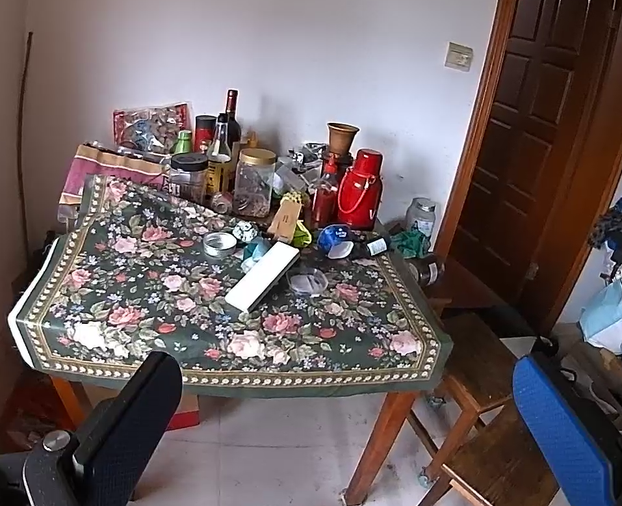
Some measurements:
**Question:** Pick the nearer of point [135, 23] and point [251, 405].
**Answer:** Point [135, 23].

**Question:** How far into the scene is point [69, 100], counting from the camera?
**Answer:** 102.7 cm.

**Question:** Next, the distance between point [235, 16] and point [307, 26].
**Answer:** 21.4 cm.

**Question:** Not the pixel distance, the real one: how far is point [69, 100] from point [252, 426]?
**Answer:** 121.1 cm.

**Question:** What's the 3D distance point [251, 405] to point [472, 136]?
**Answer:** 120.2 cm.

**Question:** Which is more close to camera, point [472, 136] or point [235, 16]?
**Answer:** Point [235, 16].

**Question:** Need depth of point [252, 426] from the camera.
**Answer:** 123.9 cm.

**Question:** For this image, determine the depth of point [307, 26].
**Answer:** 103.0 cm.

